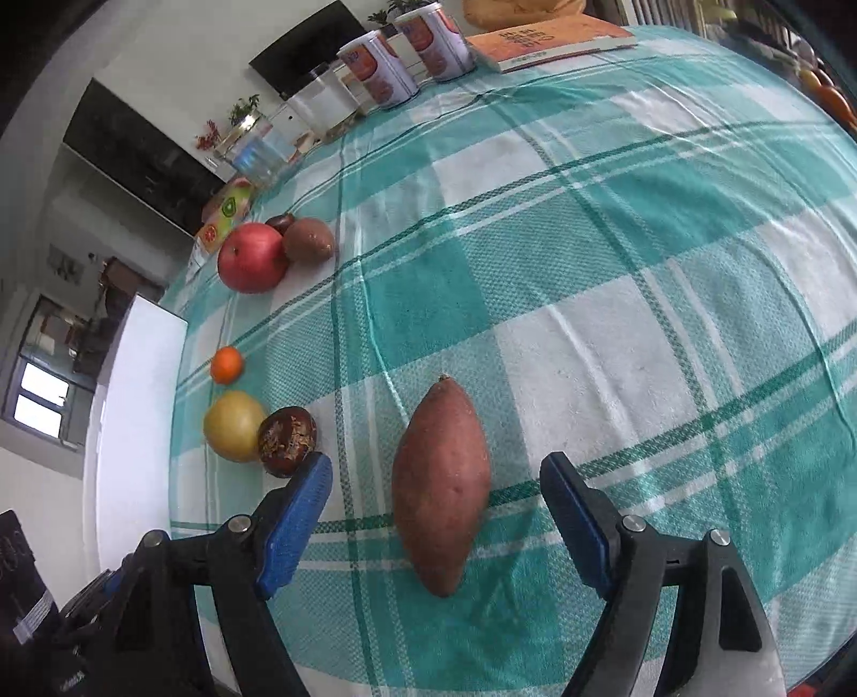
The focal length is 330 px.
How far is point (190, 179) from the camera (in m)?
2.05
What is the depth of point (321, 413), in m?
0.19
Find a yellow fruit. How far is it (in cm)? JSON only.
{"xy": [233, 420], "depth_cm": 17.8}
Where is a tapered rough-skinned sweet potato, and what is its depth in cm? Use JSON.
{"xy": [442, 465], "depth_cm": 11.3}
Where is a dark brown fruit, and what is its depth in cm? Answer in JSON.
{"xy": [287, 434], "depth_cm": 16.7}
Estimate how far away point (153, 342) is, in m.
0.32
